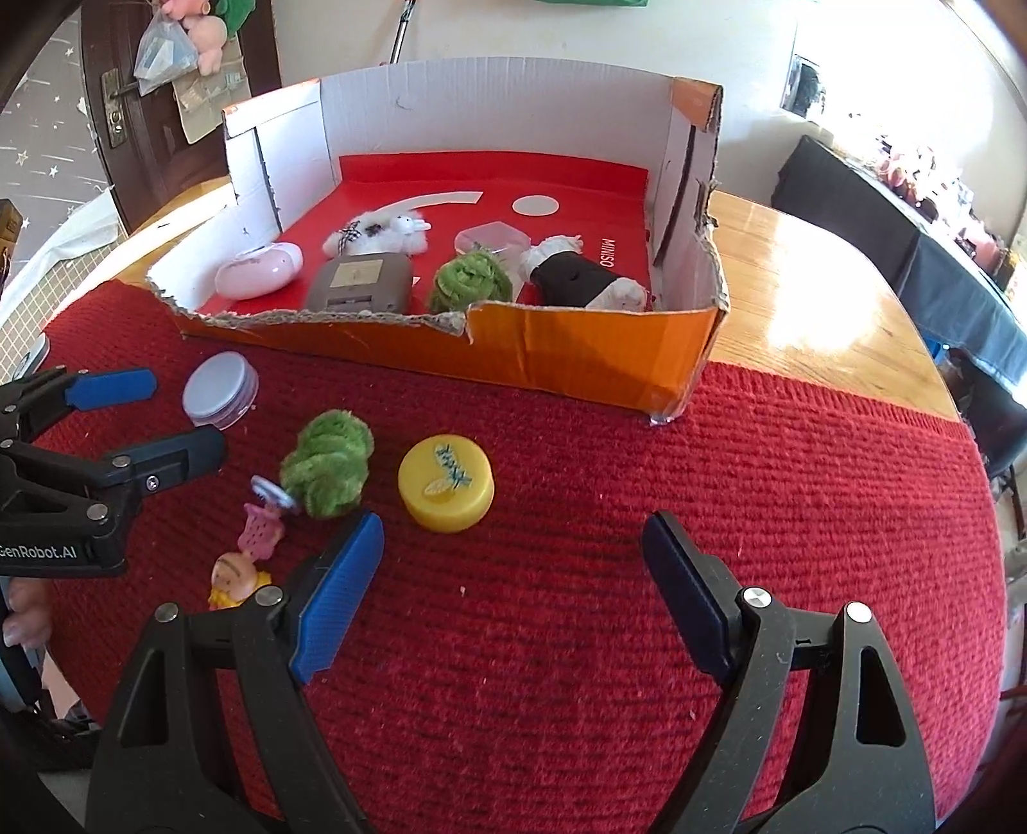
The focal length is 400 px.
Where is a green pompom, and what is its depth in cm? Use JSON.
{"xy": [326, 470], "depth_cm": 10.6}
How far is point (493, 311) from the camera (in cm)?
9.9
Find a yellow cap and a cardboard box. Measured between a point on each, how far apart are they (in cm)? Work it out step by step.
Yellow cap: at (447, 487), depth: about 11.5 cm
Cardboard box: at (290, 140), depth: about 21.2 cm
Gap in the image plane: about 27.8 cm
Depth gap = 21.2 - 11.5 = 9.7 cm
Total distance = sqrt(gap in the image plane^2 + depth gap^2) = sqrt(27.8^2 + 9.7^2) = 29.4 cm
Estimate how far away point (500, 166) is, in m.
0.258
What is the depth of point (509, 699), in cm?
9.1
